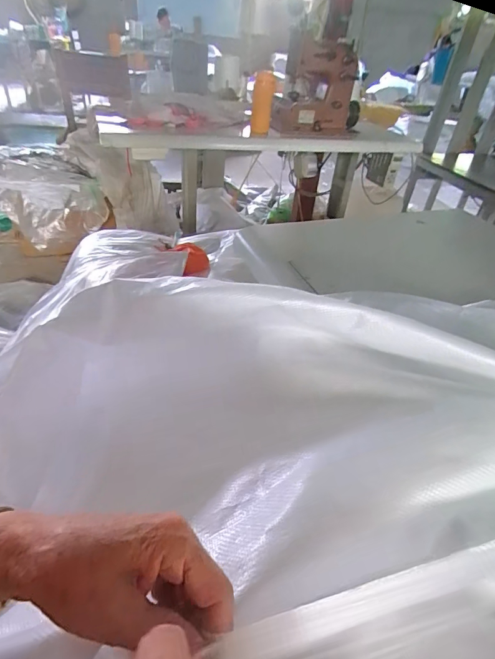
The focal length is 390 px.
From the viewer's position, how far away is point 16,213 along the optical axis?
5.230 feet

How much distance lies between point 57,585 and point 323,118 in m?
1.417

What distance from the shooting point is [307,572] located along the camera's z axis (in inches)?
9.16

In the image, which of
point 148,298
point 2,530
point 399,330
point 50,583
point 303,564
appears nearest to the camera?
point 50,583

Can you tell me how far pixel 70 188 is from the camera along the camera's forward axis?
156.3 centimetres

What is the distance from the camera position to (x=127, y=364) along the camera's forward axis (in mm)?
523

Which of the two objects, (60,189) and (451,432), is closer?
(451,432)

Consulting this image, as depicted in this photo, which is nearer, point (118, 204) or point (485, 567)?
point (485, 567)

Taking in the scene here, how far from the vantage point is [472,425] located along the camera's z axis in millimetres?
283

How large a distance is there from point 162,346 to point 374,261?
1.332ft

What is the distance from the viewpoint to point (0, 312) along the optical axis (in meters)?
1.361

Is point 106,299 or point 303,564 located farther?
point 106,299

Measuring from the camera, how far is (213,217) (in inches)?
75.10

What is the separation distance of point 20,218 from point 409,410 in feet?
5.843

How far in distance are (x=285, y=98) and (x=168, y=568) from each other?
1502 mm

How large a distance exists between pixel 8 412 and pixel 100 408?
122 mm

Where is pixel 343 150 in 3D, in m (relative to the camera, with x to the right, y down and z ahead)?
(0.350, -0.651, 1.409)

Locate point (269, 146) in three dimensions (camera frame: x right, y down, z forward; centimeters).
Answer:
(7.4, -63.3, 133.7)

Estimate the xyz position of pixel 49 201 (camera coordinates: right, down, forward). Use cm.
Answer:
(-79.8, -51.7, 156.3)

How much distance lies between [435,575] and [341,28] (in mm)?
1728

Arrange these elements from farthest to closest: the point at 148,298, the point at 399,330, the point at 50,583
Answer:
the point at 148,298 → the point at 399,330 → the point at 50,583

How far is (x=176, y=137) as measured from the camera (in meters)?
1.113

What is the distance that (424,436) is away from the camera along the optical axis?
280 millimetres
